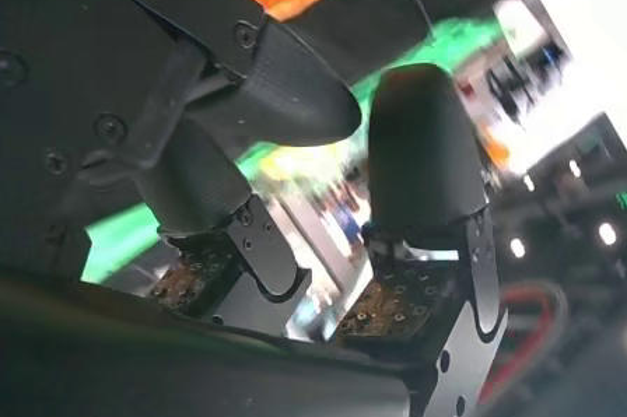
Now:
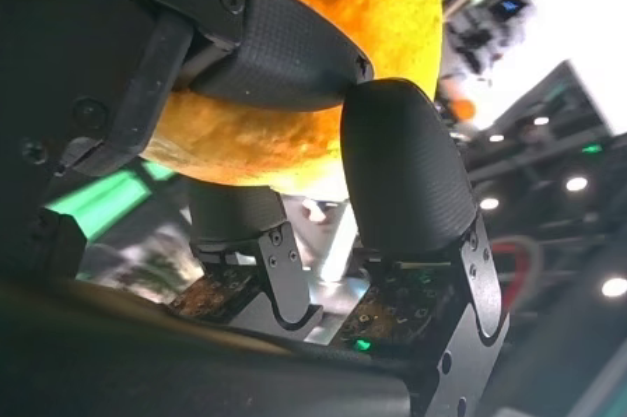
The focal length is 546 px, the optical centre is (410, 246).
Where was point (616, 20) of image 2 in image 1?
out of view
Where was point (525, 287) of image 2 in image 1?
[547, 335]
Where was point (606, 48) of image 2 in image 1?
out of view
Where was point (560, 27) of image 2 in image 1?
[597, 79]
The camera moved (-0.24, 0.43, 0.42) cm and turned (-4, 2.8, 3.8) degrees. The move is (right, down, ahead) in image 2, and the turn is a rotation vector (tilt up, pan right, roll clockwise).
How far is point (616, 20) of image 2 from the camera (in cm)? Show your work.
In image 1: out of view, so can't triangulate
Estimated depth ≈ 210.4 cm
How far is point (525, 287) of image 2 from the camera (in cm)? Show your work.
In image 1: (547, 335)
Lens distortion: small
Without the rotation = (547, 335) rotated by (4, -2.8, -3.8) degrees = (522, 287)
Parallax in x = 522 - 525 = -3 px, too small to triangulate
Estimated depth ≈ 443.4 cm
